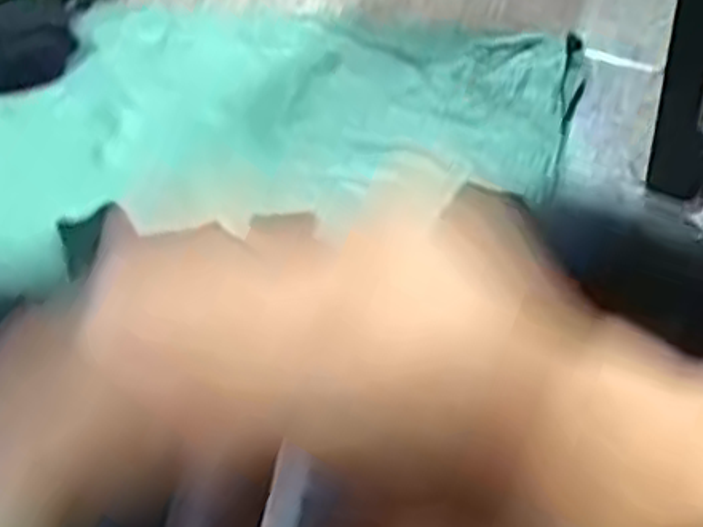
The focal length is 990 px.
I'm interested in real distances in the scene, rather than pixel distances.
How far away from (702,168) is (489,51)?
1.195ft

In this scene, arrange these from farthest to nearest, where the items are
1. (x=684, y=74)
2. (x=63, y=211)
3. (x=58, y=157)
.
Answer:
(x=58, y=157) → (x=63, y=211) → (x=684, y=74)

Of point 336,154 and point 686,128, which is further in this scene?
point 336,154

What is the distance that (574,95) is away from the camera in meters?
1.312

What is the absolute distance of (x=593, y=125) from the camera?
131.8cm

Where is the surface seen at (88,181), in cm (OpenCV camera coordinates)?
(-33.5, -10.5, 125.6)

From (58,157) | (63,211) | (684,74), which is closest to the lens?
(684,74)

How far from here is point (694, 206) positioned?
3.857 feet

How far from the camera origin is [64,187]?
125.2cm

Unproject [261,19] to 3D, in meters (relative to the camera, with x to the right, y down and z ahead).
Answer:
(-0.139, -0.375, 1.522)

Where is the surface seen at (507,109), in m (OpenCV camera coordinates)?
(0.206, -0.205, 1.325)

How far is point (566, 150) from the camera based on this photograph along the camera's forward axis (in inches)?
51.10

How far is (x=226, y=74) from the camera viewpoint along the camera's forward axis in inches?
54.54

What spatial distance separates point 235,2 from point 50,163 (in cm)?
42.3

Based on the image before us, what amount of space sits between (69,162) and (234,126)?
0.757ft

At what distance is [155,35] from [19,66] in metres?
0.200

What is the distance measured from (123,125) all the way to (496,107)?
510mm

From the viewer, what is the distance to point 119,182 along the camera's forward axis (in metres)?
1.254

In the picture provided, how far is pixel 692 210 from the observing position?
1.178 meters

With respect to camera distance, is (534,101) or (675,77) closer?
(675,77)

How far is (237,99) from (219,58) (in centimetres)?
7.1

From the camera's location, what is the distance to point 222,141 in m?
1.365

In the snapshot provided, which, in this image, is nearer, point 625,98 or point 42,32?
point 625,98
